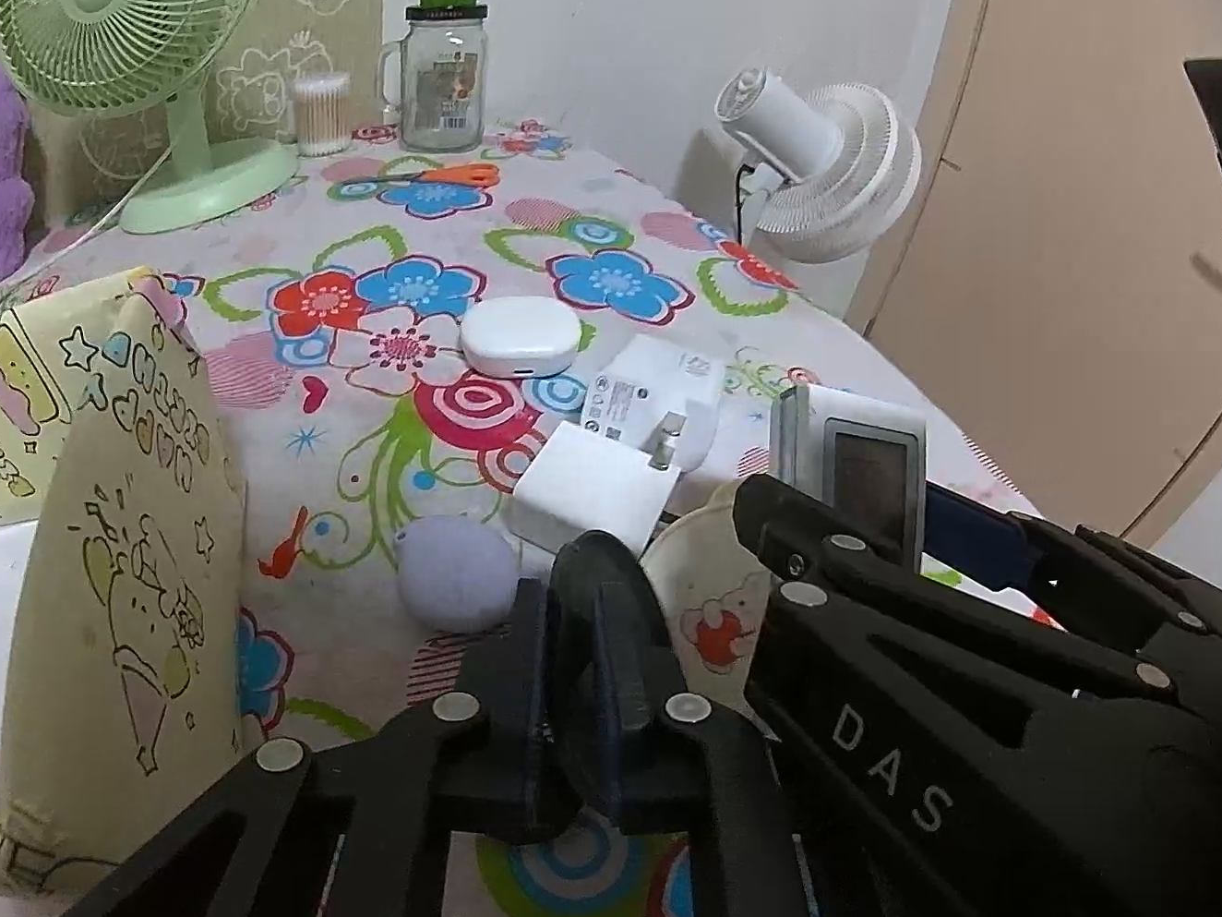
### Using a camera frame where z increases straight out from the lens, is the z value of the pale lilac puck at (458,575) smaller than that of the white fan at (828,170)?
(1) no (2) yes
(2) yes

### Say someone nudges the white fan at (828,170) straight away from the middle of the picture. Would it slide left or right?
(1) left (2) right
(2) right

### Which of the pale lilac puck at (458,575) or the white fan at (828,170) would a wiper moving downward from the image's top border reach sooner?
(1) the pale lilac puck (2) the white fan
(2) the white fan

